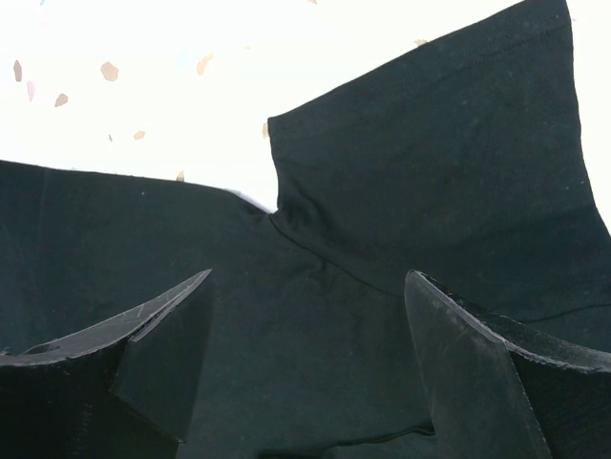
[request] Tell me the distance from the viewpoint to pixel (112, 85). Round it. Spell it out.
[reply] Twelve inches
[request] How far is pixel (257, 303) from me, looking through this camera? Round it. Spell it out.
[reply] Eleven inches
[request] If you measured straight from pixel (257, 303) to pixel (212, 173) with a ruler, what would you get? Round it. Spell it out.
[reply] Four inches
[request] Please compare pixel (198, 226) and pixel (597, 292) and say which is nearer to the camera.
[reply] Pixel (597, 292)
